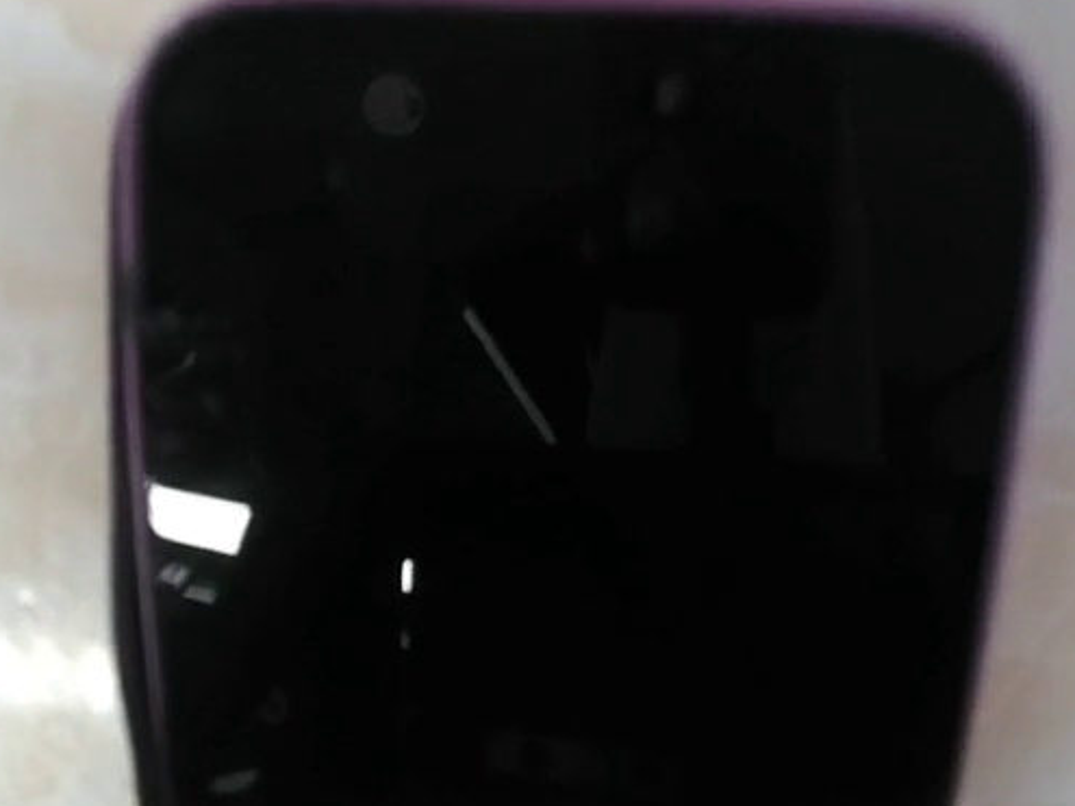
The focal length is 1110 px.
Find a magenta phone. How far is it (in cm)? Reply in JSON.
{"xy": [567, 361], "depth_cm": 9.9}
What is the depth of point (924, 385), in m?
0.10
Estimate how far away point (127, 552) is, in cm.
10.8
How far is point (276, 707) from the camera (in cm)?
10.5
